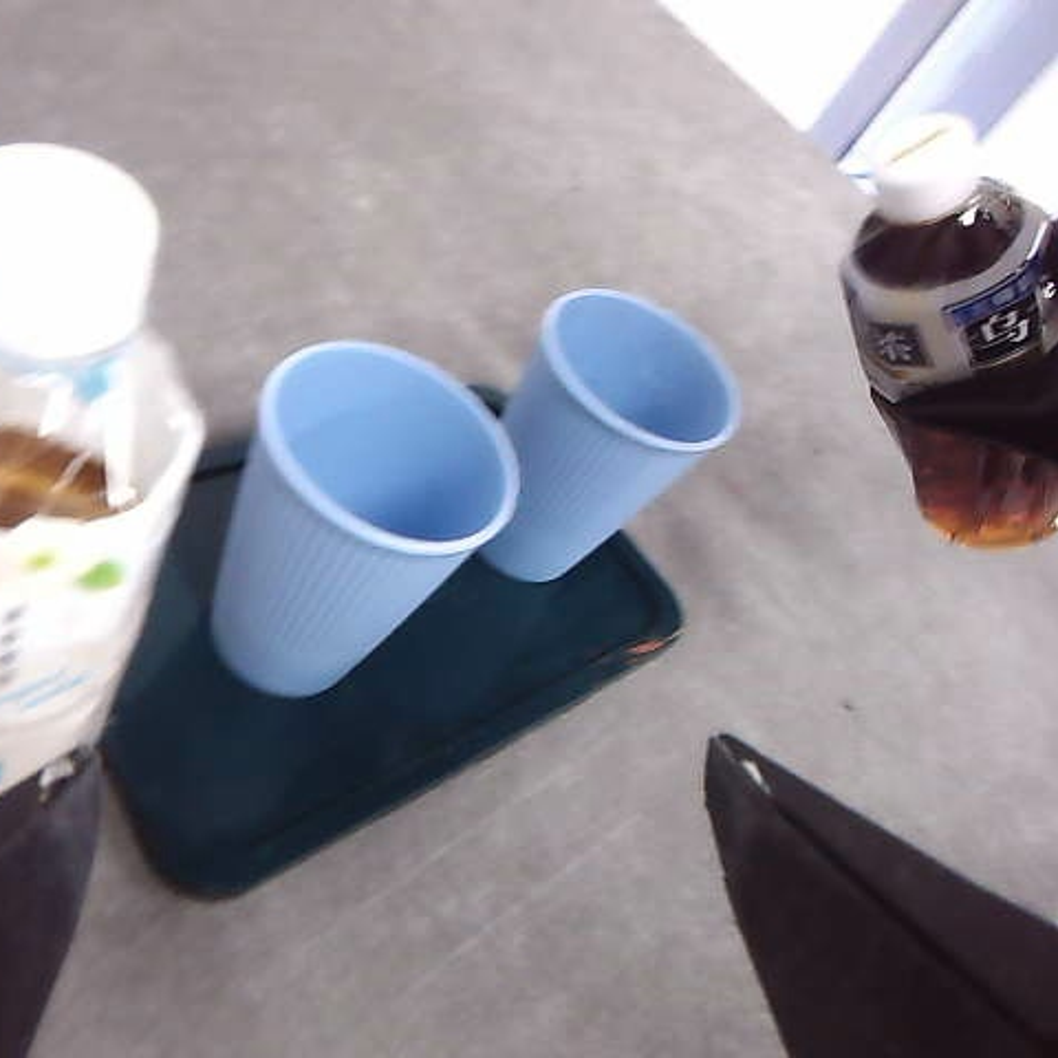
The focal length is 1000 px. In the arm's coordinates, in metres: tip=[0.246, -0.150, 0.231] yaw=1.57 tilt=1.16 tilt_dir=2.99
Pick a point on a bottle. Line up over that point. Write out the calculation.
Bottle: pixel (16, 424)
Spot straight below the gripper: below the picture
Offset right in the picture ≈ -0.063 m
Offset up in the picture ≈ 0.064 m
Picture right, in the arm's axes = (cos(yaw), sin(yaw)) = (cos(1.57), sin(1.57)) = (0.001, 1.000)
Picture up, in the arm's axes = (-sin(yaw), cos(yaw)) = (-1.000, 0.001)
Move = offset right * picture right + offset up * picture up = -0.063 * (0.001, 1.000) + 0.064 * (-1.000, 0.001) = (-0.064, -0.063) m
Target = tip + move = (0.246, -0.150) + (-0.064, -0.063) = (0.182, -0.213) m
Length of the move = sqrt((-0.064)^2 + (-0.063)^2) = 0.090 m
Already lined up (within 0.02 m)? 0.090 >= 0.02, so no
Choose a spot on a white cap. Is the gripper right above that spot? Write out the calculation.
White cap: pixel (49, 232)
Spot straight below the gripper: below the picture
Offset right in the picture ≈ -0.062 m
Offset up in the picture ≈ 0.073 m
Picture right, in the arm's axes = (cos(yaw), sin(yaw)) = (cos(1.57), sin(1.57)) = (0.001, 1.000)
Picture up, in the arm's axes = (-sin(yaw), cos(yaw)) = (-1.000, 0.001)
Move = offset right * picture right + offset up * picture up = -0.062 * (0.001, 1.000) + 0.073 * (-1.000, 0.001) = (-0.073, -0.062) m
Target = tip + move = (0.246, -0.150) + (-0.073, -0.062) = (0.173, -0.212) m
Length of the move = sqrt((-0.073)^2 + (-0.062)^2) = 0.096 m
Lined up (within 0.02 m)? 0.096 >= 0.02, so no
